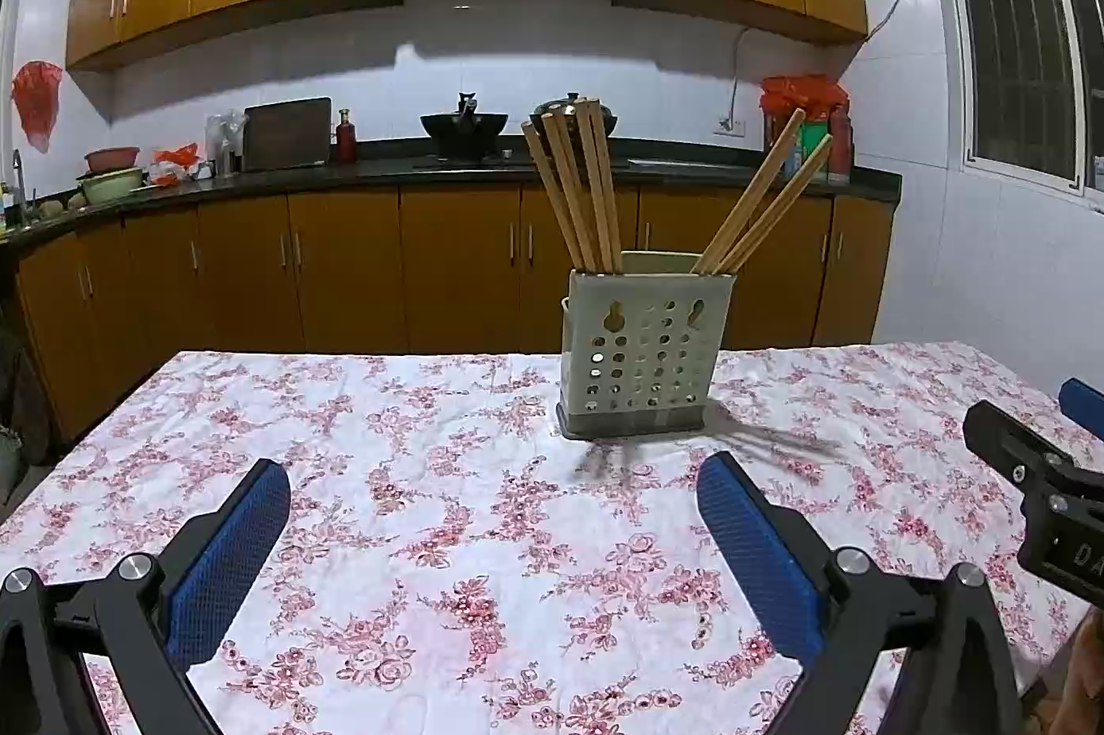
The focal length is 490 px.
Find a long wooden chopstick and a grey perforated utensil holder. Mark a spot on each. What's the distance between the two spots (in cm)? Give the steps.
Long wooden chopstick: at (555, 123), depth ≈ 27.2 cm
Grey perforated utensil holder: at (643, 331), depth ≈ 36.7 cm
Gap across the image ≈ 14.8 cm
Depth gap = 36.7 - 27.2 = 9.5 cm
Distance = √(gap across the image² + depth gap²) = √(14.8² + 9.5²) = 17.6 cm
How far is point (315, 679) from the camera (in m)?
0.186
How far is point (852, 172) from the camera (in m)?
1.735
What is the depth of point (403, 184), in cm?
148.3
